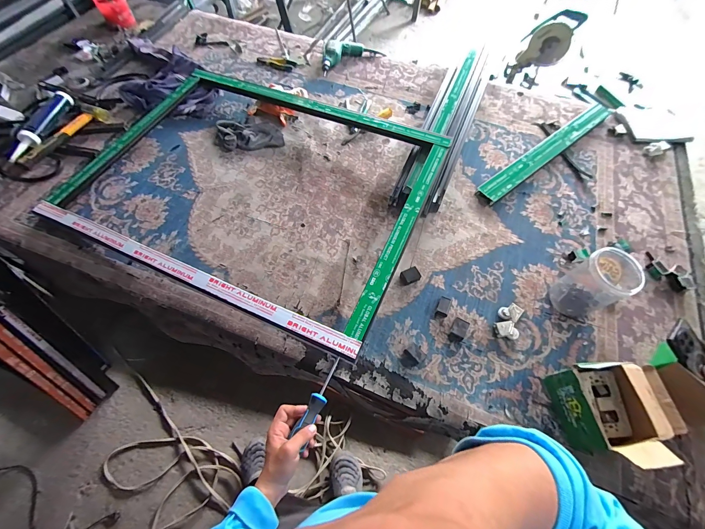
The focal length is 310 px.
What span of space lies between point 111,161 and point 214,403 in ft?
3.387

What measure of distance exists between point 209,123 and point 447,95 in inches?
33.21

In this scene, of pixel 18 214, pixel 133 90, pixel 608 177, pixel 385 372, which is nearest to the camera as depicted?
pixel 385 372

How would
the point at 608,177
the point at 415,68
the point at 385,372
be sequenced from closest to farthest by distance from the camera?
1. the point at 385,372
2. the point at 608,177
3. the point at 415,68

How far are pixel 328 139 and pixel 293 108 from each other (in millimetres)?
200

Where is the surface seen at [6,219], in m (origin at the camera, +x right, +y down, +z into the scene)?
(-0.975, -0.126, 0.869)

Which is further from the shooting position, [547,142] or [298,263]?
[547,142]

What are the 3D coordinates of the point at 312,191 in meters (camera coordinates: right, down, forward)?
(-0.120, -0.218, 0.920)

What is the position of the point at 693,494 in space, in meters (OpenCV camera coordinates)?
(0.650, 0.438, 0.585)

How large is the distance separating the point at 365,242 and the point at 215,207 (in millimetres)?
444

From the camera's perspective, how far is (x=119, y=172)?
3.117 ft

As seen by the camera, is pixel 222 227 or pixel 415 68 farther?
pixel 415 68

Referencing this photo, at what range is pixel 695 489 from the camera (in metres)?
0.591

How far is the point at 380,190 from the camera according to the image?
935mm

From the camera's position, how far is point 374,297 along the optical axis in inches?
26.06

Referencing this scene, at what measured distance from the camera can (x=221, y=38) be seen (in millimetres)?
1376

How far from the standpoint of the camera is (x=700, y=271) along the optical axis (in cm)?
81.3

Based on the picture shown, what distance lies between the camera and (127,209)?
34.30 inches

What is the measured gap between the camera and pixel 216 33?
1398 millimetres

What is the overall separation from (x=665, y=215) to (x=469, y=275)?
657 millimetres

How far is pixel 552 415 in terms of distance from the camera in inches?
25.21

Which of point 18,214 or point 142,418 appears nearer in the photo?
point 18,214

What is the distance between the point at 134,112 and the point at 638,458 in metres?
1.628
